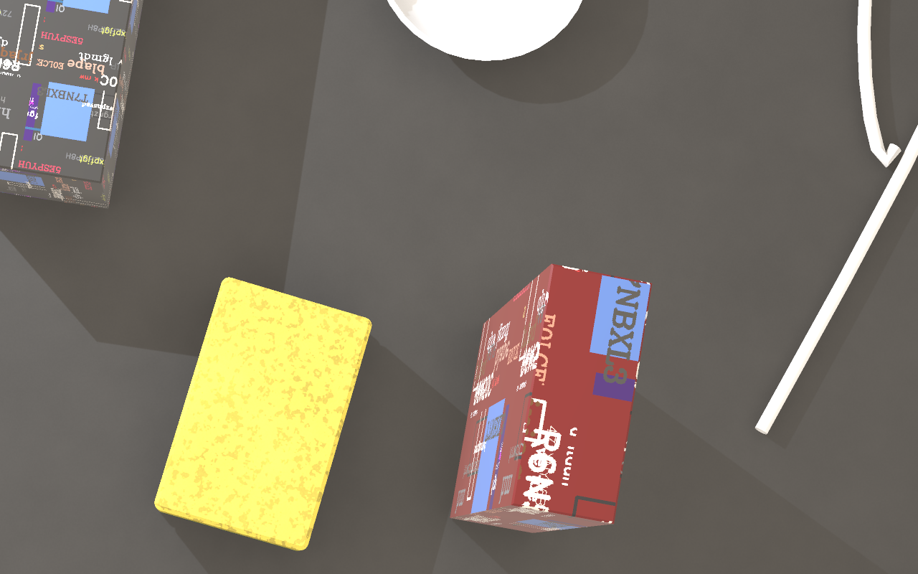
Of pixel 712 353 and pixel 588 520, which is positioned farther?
pixel 712 353

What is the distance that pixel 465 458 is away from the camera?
91.9 centimetres

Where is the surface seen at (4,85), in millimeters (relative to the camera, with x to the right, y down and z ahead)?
(-203, -90, 872)

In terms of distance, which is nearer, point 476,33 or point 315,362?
point 315,362

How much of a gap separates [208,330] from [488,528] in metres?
0.166

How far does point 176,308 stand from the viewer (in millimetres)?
932

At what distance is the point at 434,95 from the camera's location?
0.963m

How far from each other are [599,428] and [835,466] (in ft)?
0.814

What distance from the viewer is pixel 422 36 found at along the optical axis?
947 millimetres

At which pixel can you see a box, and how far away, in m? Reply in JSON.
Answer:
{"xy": [553, 403], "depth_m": 0.754}

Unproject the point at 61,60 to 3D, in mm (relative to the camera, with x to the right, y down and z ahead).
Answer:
(-179, -102, 877)

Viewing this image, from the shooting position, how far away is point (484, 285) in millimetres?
953

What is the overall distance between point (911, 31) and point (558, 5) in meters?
0.186

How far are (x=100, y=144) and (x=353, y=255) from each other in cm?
14.0

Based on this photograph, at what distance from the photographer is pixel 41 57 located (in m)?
0.876

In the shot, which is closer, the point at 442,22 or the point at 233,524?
the point at 233,524

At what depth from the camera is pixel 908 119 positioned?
993 mm

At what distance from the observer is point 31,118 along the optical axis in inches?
34.30
